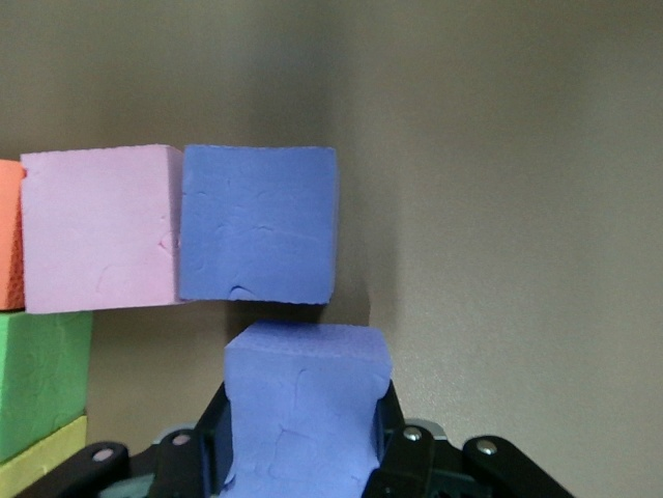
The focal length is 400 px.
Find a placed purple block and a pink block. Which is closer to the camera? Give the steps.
Placed purple block: pixel (305, 384), depth ~ 13.4 cm
Pink block: pixel (99, 206), depth ~ 15.7 cm
Comparison: 13.4 < 15.7
Closer to the camera: placed purple block
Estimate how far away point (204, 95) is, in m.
0.216
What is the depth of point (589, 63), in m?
0.209
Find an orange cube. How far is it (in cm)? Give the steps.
Location: (12, 300)
Edges: (12, 161), (12, 308)
Span in pixels = 308 - 161 = 147 px
Real span ~ 5.9 cm
Distance = focal length * real span / span in pixels = 400 * 5.9 / 147 = 16.1 cm
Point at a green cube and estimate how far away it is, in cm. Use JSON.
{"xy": [45, 348], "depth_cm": 17.8}
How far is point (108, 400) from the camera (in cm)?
21.2
